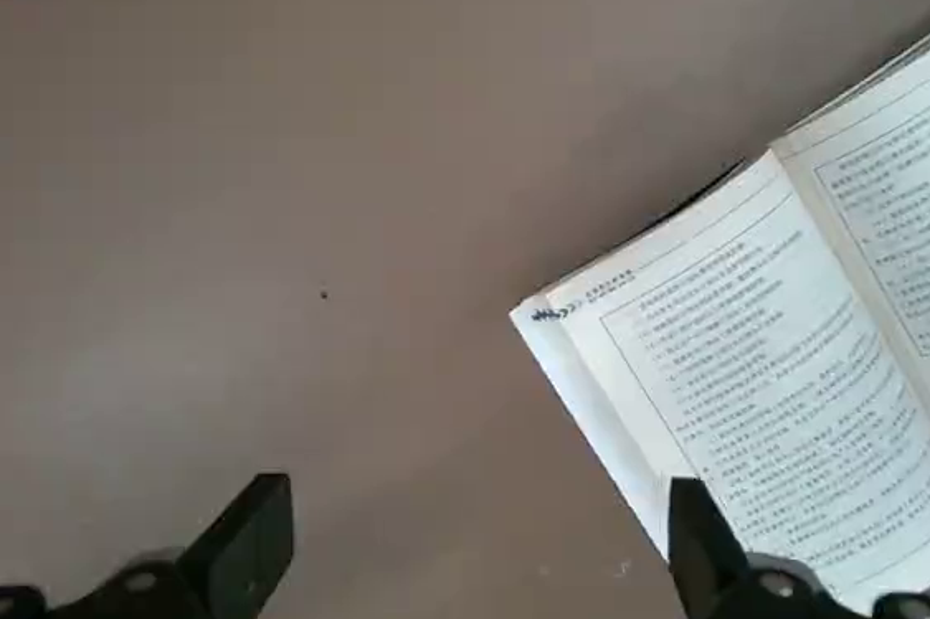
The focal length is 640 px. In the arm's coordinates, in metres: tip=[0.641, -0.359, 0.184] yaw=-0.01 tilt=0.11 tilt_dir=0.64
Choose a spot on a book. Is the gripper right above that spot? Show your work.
Book: at (818, 342)
Going straight down, the gripper lands at: (478, 351)
Gap right in the picture ≈ 0.169 m
Gap up in the picture ≈ 0.008 m
Picture right, in the arm's axes = (cos(yaw), sin(yaw)) = (cos(-0.01), sin(-0.01)) = (1.000, -0.010)
Picture up, in the arm's axes = (-sin(yaw), cos(yaw)) = (0.010, 1.000)
Move = gap right · picture right + gap up · picture up = 0.169 · (1.000, -0.010) + 0.008 · (0.010, 1.000) = (0.169, 0.006) m
Goal = tip + move = (0.641, -0.359) + (0.169, 0.006) = (0.810, -0.353) m
Length of the move = √(0.169² + 0.006²) = 0.169 m
Lined up (within 0.02 m)? 0.169 ≥ 0.02, so no
